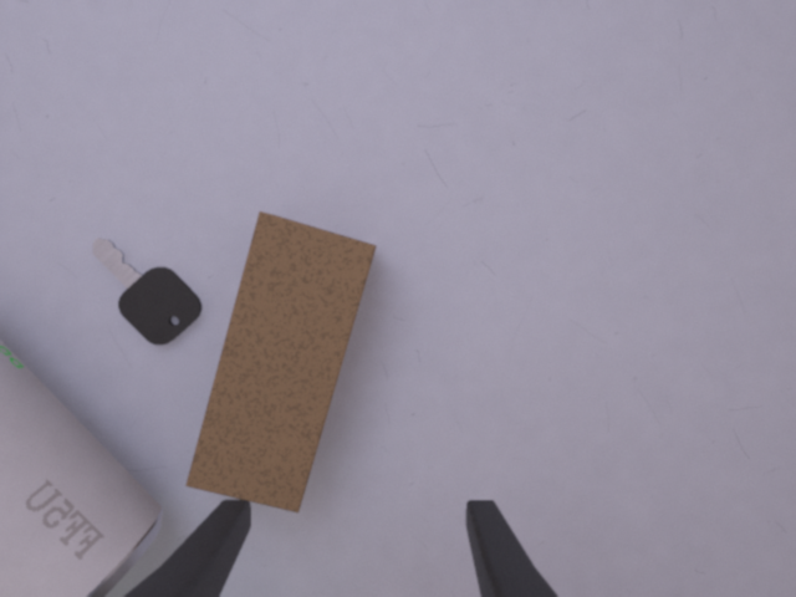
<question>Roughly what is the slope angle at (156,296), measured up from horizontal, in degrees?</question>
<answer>0 degrees</answer>
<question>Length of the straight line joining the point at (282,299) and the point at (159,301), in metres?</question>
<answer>0.065 m</answer>
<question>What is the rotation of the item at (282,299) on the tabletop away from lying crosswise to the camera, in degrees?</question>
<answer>73 degrees</answer>
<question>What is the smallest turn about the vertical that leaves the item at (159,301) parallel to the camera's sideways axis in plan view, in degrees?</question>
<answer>49 degrees</answer>
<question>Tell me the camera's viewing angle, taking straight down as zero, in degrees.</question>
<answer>8 degrees</answer>
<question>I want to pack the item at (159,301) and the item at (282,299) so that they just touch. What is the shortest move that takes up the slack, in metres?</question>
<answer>0.019 m</answer>
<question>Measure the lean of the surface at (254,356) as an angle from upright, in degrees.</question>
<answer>90 degrees</answer>
